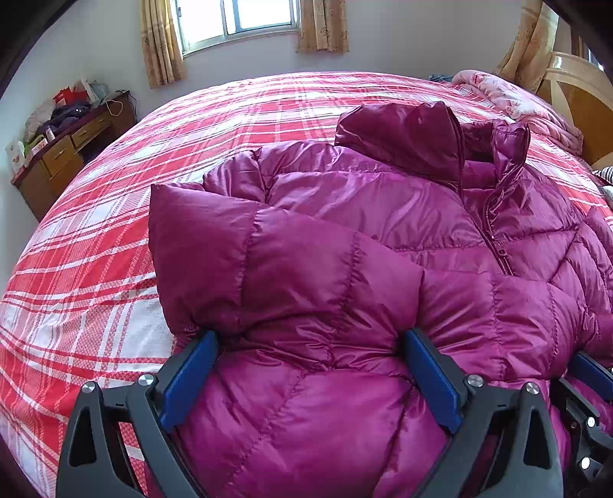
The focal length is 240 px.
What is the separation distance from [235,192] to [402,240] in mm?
106

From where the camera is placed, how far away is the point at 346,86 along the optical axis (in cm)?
50.4

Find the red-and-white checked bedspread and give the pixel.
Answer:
[96,230]

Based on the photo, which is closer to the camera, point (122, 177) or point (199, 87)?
point (122, 177)

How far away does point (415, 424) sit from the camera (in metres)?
0.068

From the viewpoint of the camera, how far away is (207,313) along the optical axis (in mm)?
97

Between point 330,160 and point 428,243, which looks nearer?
point 428,243

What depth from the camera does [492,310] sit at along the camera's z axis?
9.0cm

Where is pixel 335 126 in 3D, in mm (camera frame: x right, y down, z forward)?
(35, -183, 276)

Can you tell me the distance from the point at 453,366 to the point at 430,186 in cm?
12.2

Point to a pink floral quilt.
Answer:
(517, 100)

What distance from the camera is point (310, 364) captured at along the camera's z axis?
0.091m

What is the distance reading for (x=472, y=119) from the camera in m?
0.354

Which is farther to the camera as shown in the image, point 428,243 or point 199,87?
point 199,87

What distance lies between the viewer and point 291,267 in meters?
0.095

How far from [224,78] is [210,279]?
2.000 m

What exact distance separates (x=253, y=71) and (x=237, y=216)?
1928 millimetres

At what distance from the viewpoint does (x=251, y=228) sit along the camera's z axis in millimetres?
97

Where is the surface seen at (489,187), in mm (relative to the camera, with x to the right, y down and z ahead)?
(163, -69, 159)
